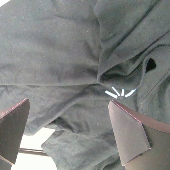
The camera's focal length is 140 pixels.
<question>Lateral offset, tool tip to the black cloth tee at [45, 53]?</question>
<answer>left 1.8 inches</answer>
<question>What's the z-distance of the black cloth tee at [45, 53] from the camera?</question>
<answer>around 10.4 inches</answer>
